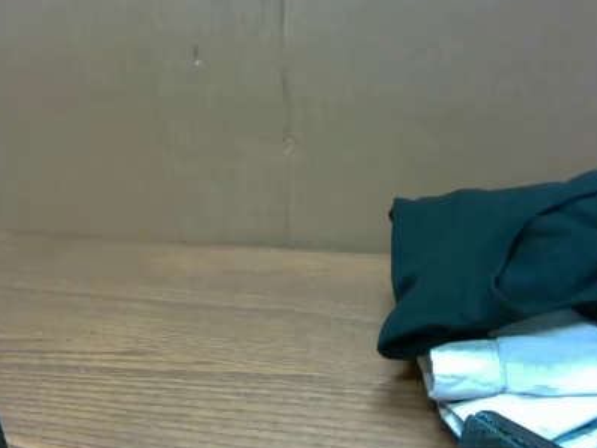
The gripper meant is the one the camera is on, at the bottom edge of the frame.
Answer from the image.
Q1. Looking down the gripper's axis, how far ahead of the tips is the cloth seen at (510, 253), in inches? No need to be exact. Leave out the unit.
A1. 9

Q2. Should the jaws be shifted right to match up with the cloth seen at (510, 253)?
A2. Yep.

